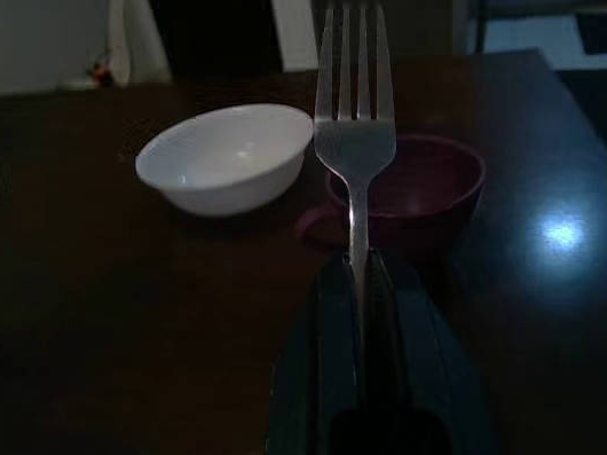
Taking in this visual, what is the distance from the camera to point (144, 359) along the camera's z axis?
281mm

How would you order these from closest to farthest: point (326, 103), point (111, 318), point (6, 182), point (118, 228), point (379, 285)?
point (379, 285) → point (326, 103) → point (111, 318) → point (118, 228) → point (6, 182)

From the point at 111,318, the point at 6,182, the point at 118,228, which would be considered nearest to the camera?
the point at 111,318

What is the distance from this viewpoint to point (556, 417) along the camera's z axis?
0.221 metres

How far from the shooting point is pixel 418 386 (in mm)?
69

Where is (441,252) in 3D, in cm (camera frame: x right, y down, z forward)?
(8.1, 1.5, 27.3)

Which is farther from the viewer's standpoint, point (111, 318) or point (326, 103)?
point (111, 318)

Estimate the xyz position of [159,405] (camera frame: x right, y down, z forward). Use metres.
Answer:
(-0.077, 0.095, 0.253)

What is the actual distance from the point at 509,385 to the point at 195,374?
16.8cm

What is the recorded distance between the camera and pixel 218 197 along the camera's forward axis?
347mm

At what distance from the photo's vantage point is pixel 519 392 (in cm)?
23.3

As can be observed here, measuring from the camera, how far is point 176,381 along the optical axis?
10.39 inches

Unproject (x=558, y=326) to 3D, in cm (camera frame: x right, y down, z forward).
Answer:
(14.1, 5.4, 25.6)

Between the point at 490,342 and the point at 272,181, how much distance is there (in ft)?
0.597

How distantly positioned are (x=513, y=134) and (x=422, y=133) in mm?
83

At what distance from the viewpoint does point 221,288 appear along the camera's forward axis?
12.58 inches

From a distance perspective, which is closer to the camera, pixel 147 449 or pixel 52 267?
pixel 147 449

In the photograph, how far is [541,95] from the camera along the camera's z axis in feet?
1.565

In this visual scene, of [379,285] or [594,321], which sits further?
[594,321]

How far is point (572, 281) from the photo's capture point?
277mm

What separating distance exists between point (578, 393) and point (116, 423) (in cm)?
23.5

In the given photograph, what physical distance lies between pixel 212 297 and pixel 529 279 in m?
0.203

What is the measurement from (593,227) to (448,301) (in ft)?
0.392
